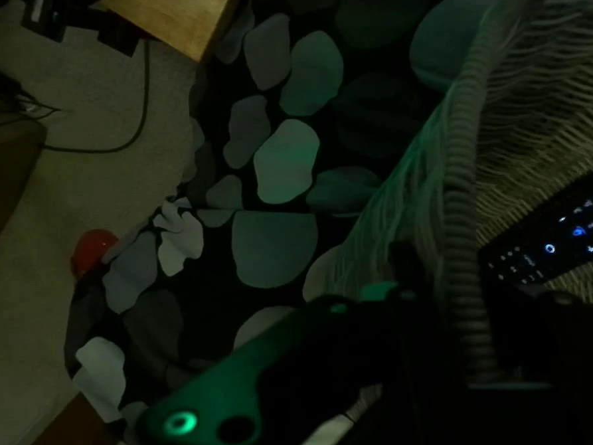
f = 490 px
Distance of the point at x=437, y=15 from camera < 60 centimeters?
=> Yes
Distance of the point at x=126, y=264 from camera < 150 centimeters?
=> Yes
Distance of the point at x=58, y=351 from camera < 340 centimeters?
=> Yes
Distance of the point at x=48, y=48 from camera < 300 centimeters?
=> Yes
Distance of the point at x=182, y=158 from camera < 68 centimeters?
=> No
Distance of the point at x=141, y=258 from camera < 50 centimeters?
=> No
